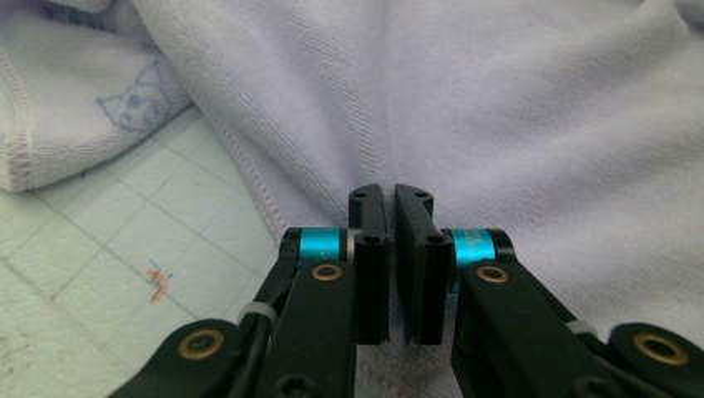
### Ranking the small cat drawing @ x=138, y=103 and the point at x=70, y=284 by distance from the camera, which comes out farther?
The small cat drawing @ x=138, y=103

### From the camera's point of view, is the point at x=538, y=264 or the point at x=517, y=120 farther away?
The point at x=517, y=120

### What depth would a depth sensor at the camera report for the point at x=409, y=349?
About 8.4 cm

### Can you tell if the point at x=47, y=30 is closer to the camera than the point at x=312, y=189?
No

### depth from camera for the point at x=276, y=299
About 6.9 cm

